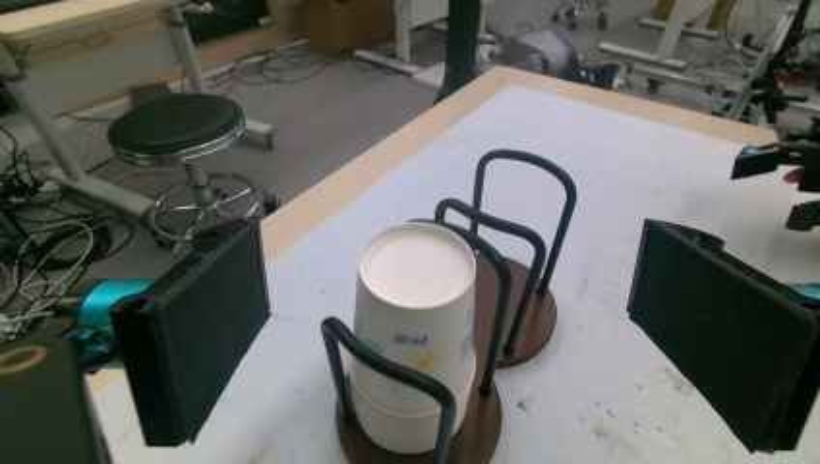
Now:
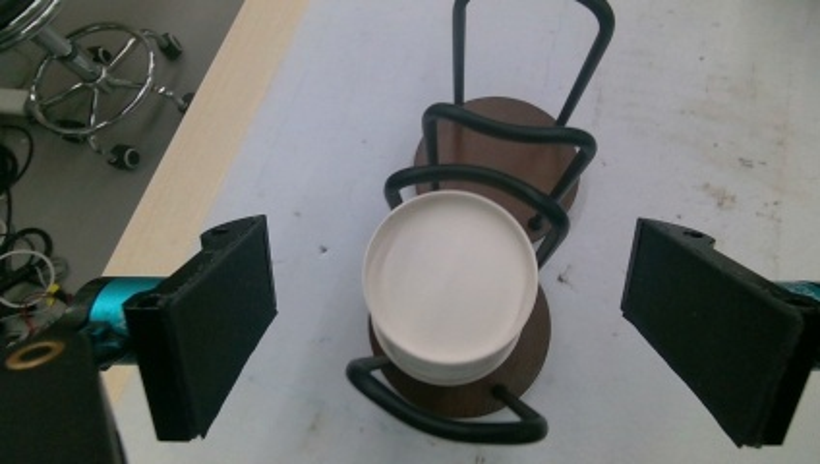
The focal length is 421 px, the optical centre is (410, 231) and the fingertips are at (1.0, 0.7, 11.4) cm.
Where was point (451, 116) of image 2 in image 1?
[458, 208]
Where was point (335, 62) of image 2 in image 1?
[393, 208]
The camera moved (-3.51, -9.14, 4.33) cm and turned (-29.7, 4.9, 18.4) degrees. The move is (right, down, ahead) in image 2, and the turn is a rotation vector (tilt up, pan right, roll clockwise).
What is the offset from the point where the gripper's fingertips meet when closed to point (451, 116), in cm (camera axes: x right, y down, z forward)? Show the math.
In image 1: (458, 208)
Lens distortion: small
Corrected for the turn = (458, 208) rotated by (29.7, -4.9, -18.4) degrees = (376, -47)
Parallax in y = -47 - 116 = -163 px
Pixels from centre = -47 - 231 = -278 px
Depth = (focal length * move down - pixels from centre * move ahead) / parallax = (421 * (-9.14) - (-278) * 4.33) / (-163) = (-3847.94 - (-1203.74)) / (-163) = -2644.2 / (-163) = 16.2 cm
Right of the camera = (x - centre x) * depth / focal length = (451 - 410) * 16.2 / 421 = 1.6 cm
Down from the camera = (y - centre y) * depth / focal length = (116 - 231) * 16.2 / 421 = -4.4 cm
Offset = (right, down, depth) - fingertips = (1.6, -4.4, 16.2) - (1.0, 0.7, 11.4) = (0.6, -5.1, 4.8) cm
Between the fingers? no
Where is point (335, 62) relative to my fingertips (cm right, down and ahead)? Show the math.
In image 1: (393, 208)
Lens distortion: small
Corrected for the turn = (393, 208) rotated by (29.7, -4.9, -18.4) degrees = (302, -22)
Parallax in y = -22 - 62 = -84 px
Pixels from centre = -22 - 231 = -253 px
Depth = (focal length * move down - pixels from centre * move ahead) / parallax = (421 * (-9.14) - (-253) * 4.33) / (-84) = (-3847.94 - (-1095.49)) / (-84) = -2752.45 / (-84) = 32.8 cm
Right of the camera = (x - centre x) * depth / focal length = (335 - 410) * 32.8 / 421 = -5.8 cm
Down from the camera = (y - centre y) * depth / focal length = (62 - 231) * 32.8 / 421 = -13.2 cm
Offset = (right, down, depth) - fingertips = (-5.8, -13.2, 32.8) - (1.0, 0.7, 11.4) = (-6.8, -13.9, 21.4) cm
Between the fingers? no
